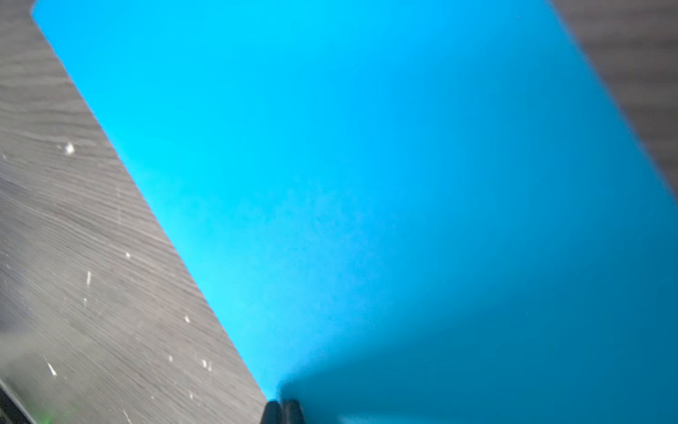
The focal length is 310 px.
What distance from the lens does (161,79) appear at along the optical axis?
72mm

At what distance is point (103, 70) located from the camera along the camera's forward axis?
0.083 metres

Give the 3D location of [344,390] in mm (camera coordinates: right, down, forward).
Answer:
(1, 43, 76)

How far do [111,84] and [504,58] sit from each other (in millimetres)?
97

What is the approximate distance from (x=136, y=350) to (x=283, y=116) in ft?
0.412

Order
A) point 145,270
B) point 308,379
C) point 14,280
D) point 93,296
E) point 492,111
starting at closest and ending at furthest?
1. point 492,111
2. point 308,379
3. point 145,270
4. point 93,296
5. point 14,280

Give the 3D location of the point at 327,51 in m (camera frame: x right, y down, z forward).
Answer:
(-0.003, -0.026, 0.057)

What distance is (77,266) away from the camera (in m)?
0.127

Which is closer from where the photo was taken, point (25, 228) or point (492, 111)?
point (492, 111)

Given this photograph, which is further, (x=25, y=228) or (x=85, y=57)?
(x=25, y=228)

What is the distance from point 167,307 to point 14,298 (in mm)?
181

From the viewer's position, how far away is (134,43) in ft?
0.240

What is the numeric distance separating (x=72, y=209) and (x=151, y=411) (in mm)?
97

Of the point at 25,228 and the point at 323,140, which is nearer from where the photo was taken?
the point at 323,140

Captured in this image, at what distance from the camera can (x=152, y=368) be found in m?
0.120

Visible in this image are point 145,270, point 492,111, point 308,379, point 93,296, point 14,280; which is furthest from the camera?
point 14,280

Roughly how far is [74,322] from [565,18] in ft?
0.707

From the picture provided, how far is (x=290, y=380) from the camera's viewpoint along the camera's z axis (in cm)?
8.4

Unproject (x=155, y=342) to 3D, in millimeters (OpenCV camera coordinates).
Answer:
(-77, 51, 114)

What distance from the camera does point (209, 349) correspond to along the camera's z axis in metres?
0.101

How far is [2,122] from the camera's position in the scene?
0.410ft

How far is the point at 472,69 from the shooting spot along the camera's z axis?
5.4 centimetres

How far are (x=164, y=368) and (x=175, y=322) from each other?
0.029 metres
